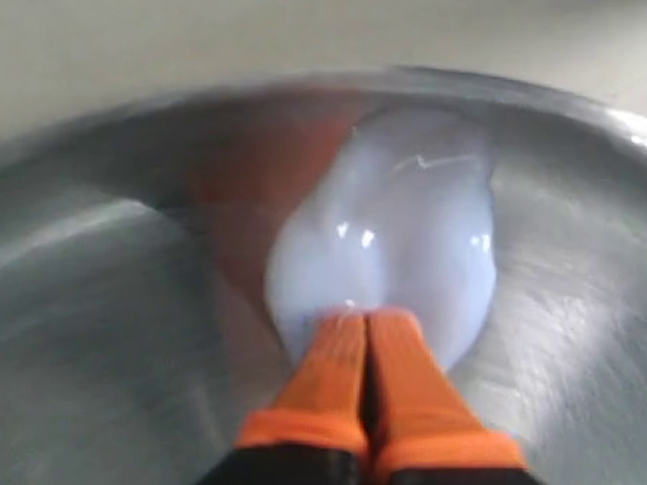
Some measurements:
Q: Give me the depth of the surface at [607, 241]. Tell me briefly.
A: The estimated depth of the surface at [607, 241] from the camera is 12.9 cm.
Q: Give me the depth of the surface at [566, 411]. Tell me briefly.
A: The estimated depth of the surface at [566, 411] from the camera is 14.1 cm.
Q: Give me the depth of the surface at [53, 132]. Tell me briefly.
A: The estimated depth of the surface at [53, 132] from the camera is 10.0 cm.
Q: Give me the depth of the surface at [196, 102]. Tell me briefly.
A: The estimated depth of the surface at [196, 102] from the camera is 10.1 cm.
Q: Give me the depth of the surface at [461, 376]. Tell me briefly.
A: The estimated depth of the surface at [461, 376] from the camera is 13.5 cm.
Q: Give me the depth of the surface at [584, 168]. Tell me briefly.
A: The estimated depth of the surface at [584, 168] from the camera is 12.0 cm.
